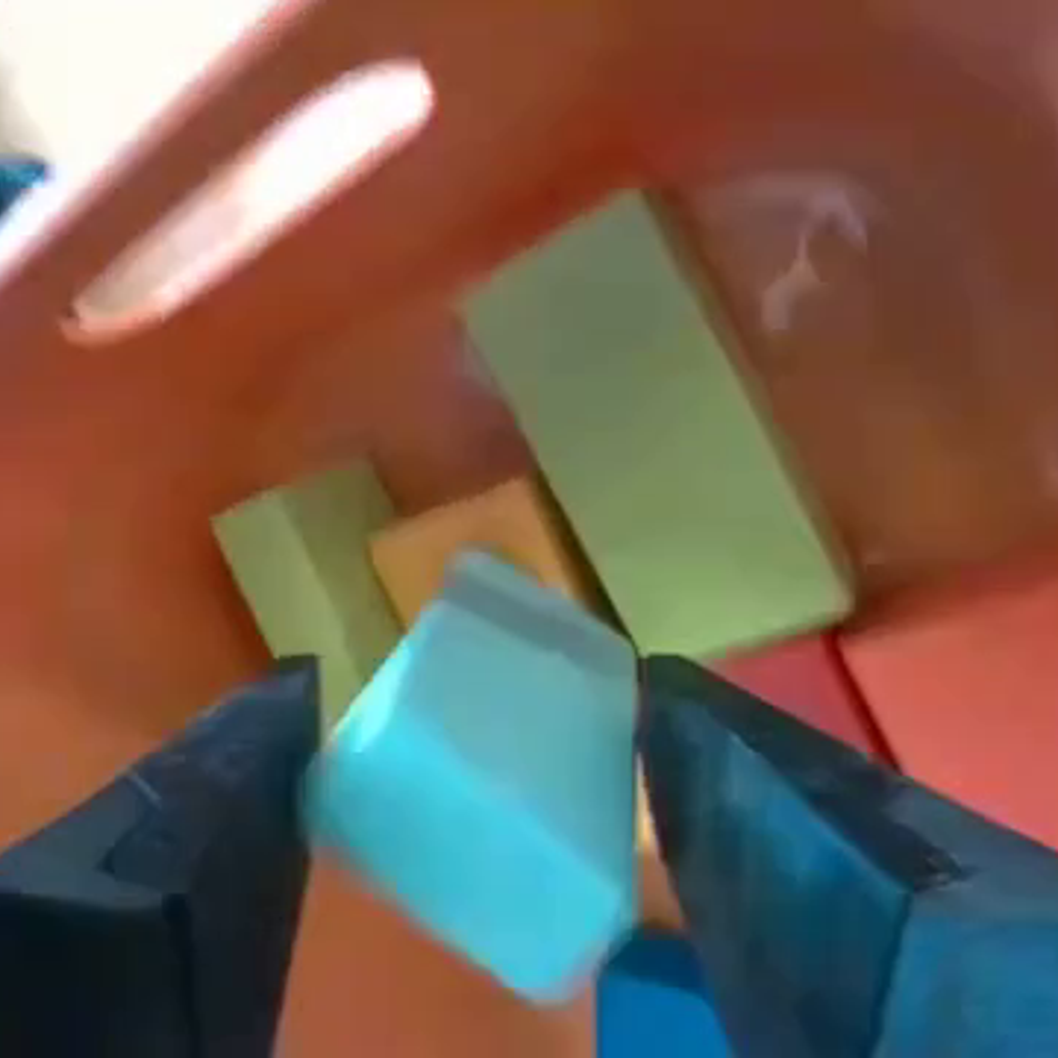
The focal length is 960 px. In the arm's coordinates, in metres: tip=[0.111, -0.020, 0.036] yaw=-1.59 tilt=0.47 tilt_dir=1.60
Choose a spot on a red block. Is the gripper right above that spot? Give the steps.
Red block: pixel (1000, 721)
Spot straight below the gripper: (491, 703)
Offset right in the picture ≈ 0.054 m
Offset up in the picture ≈ -0.007 m
Picture right, in the arm's axes = (cos(yaw), sin(yaw)) = (cos(-1.59), sin(-1.59)) = (-0.019, -1.000)
Picture up, in the arm's axes = (-sin(yaw), cos(yaw)) = (1.000, -0.019)
Move = offset right × picture right + offset up × picture up = 0.054 × (-0.019, -1.000) + (-0.007) × (1.000, -0.019) = (-0.008, -0.054) m
Goal = tip + move = (0.111, -0.020) + (-0.008, -0.054) = (0.103, -0.074) m
Length of the move = √((-0.008)² + (-0.054)²) = 0.055 m
Lined up (within 0.02 m)? 0.055 ≥ 0.02, so no
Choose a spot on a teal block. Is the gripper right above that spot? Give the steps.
Teal block: pixel (483, 771)
Spot straight below the gripper: (491, 703)
Offset right in the picture ≈ 0.009 m
Offset up in the picture ≈ 0.009 m, ignoring height (the point only appears below the landing spot because of the viewpoint)
Picture right, in the arm's axes = (cos(yaw), sin(yaw)) = (cos(-1.59), sin(-1.59)) = (-0.019, -1.000)
Picture up, in the arm's axes = (-sin(yaw), cos(yaw)) = (1.000, -0.019)
Move = offset right × picture right + offset up × picture up = 0.009 × (-0.019, -1.000) + 0.009 × (1.000, -0.019) = (0.009, -0.009) m
Goal = tip + move = (0.111, -0.020) + (0.009, -0.009) = (0.120, -0.029) m
Length of the move = √(0.009² + (-0.009)²) = 0.013 m
Lined up (within 0.02 m)? 0.013 < 0.02, so yes
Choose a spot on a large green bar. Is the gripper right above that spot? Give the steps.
Large green bar: pixel (662, 468)
Spot straight below the gripper: (491, 703)
Offset right in the picture ≈ 0.010 m
Offset up in the picture ≈ 0.019 m
Picture right, in the arm's axes = (cos(yaw), sin(yaw)) = (cos(-1.59), sin(-1.59)) = (-0.019, -1.000)
Picture up, in the arm's axes = (-sin(yaw), cos(yaw)) = (1.000, -0.019)
Move = offset right × picture right + offset up × picture up = 0.010 × (-0.019, -1.000) + 0.019 × (1.000, -0.019) = (0.019, -0.010) m
Goal = tip + move = (0.111, -0.020) + (0.019, -0.010) = (0.130, -0.030) m
Length of the move = √(0.019² + (-0.010)²) = 0.021 m
Lined up (within 0.02 m)? 0.021 ≥ 0.02, so no
